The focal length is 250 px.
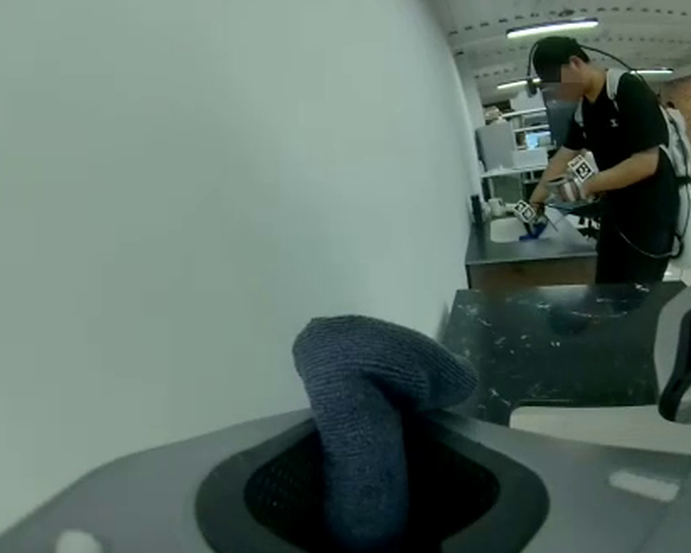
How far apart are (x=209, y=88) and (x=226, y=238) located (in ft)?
0.28

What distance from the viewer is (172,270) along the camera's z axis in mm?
101

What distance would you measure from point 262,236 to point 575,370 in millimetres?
396

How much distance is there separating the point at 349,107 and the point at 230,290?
23.4 cm

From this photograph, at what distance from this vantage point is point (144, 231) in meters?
0.09

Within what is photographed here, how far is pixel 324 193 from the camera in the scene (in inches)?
7.93

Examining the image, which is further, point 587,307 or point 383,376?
point 587,307

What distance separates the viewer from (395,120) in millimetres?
364

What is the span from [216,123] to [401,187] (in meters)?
0.28

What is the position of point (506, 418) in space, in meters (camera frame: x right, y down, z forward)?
(0.188, 0.167, 0.241)

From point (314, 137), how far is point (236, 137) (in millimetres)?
78

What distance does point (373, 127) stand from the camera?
292 millimetres

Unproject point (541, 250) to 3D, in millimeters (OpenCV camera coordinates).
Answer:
(729, -104, 796)

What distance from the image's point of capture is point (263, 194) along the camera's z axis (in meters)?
0.15

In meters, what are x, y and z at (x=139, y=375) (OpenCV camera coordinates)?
(-0.083, 0.038, 0.083)

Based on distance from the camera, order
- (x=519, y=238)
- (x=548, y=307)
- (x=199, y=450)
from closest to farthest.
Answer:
(x=199, y=450), (x=548, y=307), (x=519, y=238)

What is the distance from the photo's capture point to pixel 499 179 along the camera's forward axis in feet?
10.89

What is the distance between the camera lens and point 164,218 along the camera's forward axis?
0.10m

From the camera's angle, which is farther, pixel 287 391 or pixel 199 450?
pixel 287 391

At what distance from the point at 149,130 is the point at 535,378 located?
431 millimetres

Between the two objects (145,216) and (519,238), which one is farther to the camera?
(519,238)

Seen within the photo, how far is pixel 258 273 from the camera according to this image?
14.2cm

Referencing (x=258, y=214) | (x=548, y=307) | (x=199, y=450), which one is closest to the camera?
(x=199, y=450)
